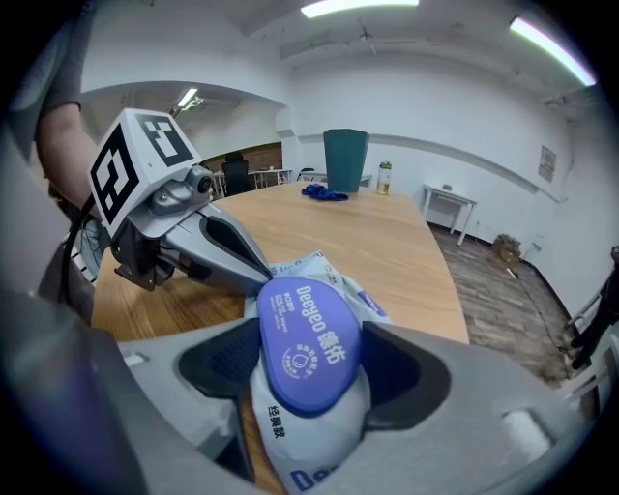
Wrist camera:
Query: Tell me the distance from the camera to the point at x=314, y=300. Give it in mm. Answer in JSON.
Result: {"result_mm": 110}
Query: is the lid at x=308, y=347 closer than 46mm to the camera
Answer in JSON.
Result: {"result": false}
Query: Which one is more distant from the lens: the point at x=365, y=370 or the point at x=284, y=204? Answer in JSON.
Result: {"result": "point at x=284, y=204"}
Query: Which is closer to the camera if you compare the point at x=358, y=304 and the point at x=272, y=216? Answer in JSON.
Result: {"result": "point at x=358, y=304"}
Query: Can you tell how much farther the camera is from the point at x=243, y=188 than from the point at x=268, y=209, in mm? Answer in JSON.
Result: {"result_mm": 2025}
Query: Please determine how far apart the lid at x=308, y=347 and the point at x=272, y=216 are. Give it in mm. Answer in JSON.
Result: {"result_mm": 345}
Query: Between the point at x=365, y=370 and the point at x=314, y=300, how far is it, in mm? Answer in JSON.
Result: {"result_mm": 62}
